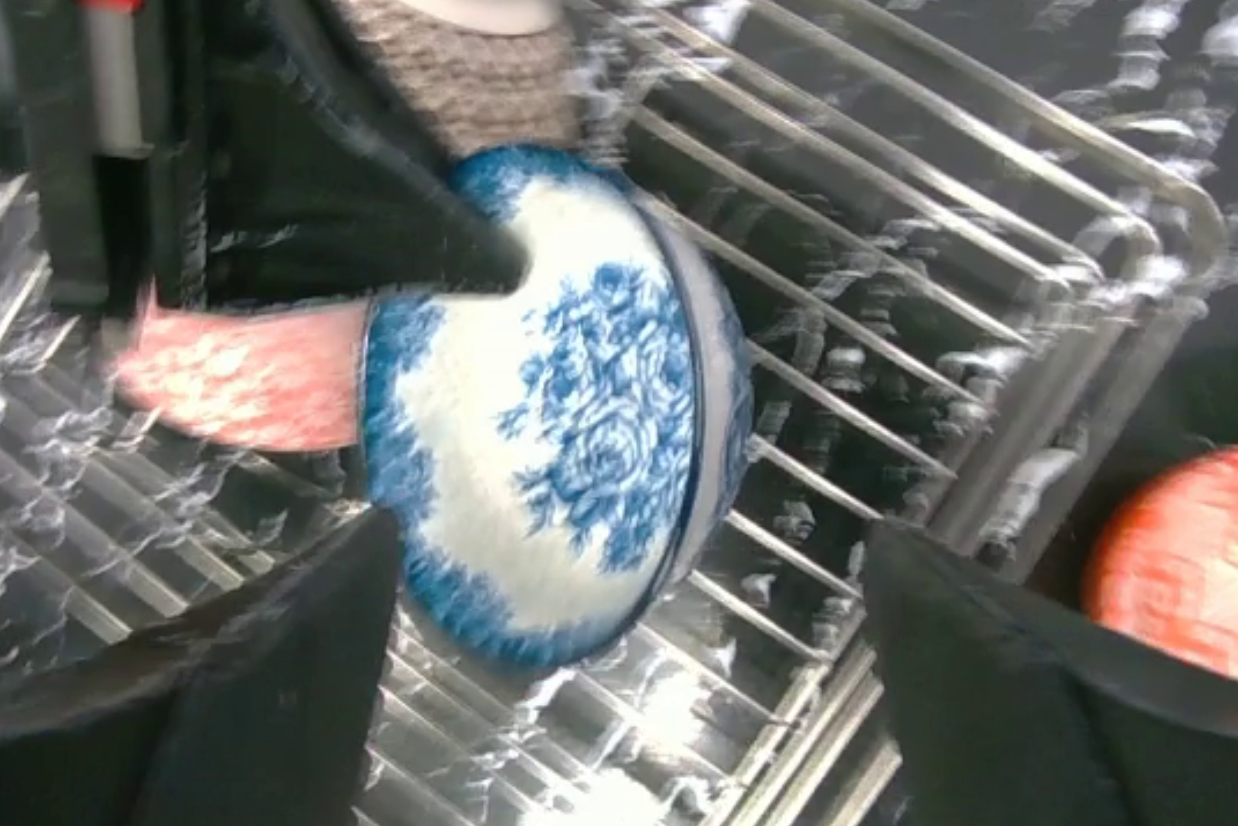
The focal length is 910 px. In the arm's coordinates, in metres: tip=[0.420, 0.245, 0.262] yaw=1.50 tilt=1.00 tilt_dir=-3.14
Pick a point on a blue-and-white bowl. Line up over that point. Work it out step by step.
Blue-and-white bowl: pixel (558, 429)
Spot straight below the gripper: (664, 534)
Error right in the picture ≈ -0.027 m
Error up in the picture ≈ 0.027 m
Picture right, in the arm's axes = (cos(yaw), sin(yaw)) = (cos(1.50), sin(1.50)) = (0.071, 0.997)
Picture up, in the arm's axes = (-sin(yaw), cos(yaw)) = (-0.997, 0.071)
Move = error right × picture right + error up × picture up = -0.027 × (0.071, 0.997) + 0.027 × (-0.997, 0.071) = (-0.029, -0.025) m
New position = tip + move = (0.420, 0.245) + (-0.029, -0.025) = (0.391, 0.220) m
Length of the move = √((-0.029)² + (-0.025)²) = 0.038 m
Lined up before moving (within 0.02 m)? 0.038 ≥ 0.02, so no
